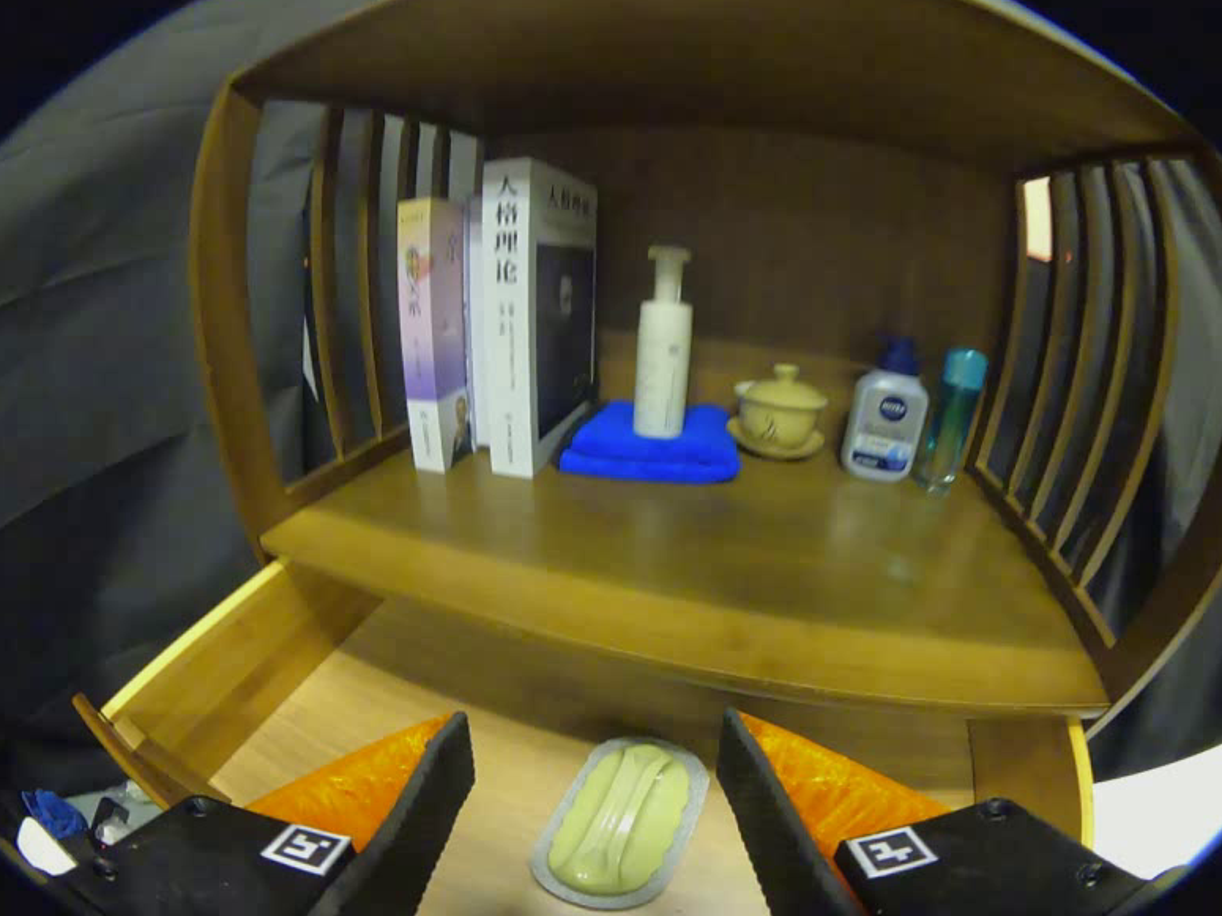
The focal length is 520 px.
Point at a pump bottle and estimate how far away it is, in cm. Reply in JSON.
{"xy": [664, 349], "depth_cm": 38.3}
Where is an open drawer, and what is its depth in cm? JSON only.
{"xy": [283, 691], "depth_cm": 29.0}
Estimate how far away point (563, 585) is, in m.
0.27
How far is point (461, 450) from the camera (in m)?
0.39
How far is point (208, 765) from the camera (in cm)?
22.0
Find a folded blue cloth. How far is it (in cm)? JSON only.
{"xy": [648, 446], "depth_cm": 37.4}
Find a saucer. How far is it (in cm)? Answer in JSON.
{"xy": [800, 451], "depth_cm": 40.9}
